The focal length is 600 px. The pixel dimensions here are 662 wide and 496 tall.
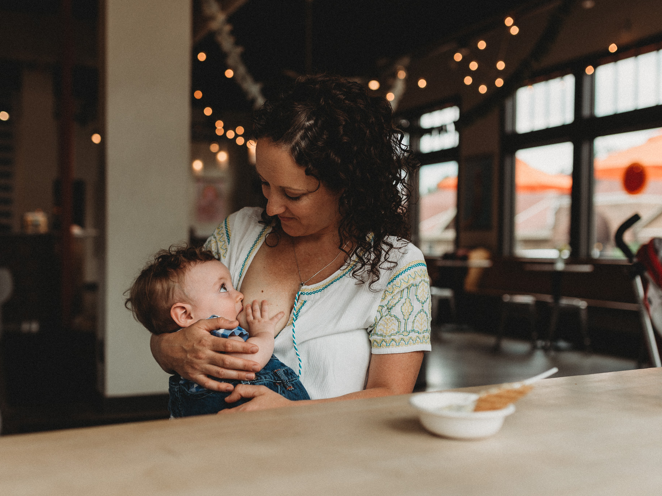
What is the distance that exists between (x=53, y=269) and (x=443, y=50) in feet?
22.0

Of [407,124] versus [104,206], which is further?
[407,124]

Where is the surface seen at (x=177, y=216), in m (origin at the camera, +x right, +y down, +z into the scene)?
(-1.08, -0.22, 4.23)

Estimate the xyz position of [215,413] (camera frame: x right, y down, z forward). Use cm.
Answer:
(-27, 38, 140)

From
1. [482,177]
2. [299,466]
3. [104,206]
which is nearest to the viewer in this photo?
[299,466]

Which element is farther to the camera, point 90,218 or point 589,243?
point 90,218

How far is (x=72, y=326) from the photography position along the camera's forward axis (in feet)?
25.8

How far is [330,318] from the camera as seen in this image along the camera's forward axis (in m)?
1.48

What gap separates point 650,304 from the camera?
2.77 metres

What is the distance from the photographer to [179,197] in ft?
13.9

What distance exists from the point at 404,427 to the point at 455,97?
9.72 meters

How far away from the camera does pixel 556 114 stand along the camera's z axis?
27.4 feet

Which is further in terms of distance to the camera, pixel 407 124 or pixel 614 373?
pixel 407 124

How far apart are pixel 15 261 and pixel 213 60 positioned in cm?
528

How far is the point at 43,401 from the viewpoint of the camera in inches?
172

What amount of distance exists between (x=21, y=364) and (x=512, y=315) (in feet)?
21.0

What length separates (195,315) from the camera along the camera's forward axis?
59.6 inches

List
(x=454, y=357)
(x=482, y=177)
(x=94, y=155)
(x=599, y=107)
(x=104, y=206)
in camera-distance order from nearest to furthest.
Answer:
(x=104, y=206) → (x=454, y=357) → (x=599, y=107) → (x=482, y=177) → (x=94, y=155)

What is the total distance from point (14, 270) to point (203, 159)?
8.29 metres

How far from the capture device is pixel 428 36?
8.90 meters

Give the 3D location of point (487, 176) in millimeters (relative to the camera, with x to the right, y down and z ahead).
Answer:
(2466, -1124, 9412)

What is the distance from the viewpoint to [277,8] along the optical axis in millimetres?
8644

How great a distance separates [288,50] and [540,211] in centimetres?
510
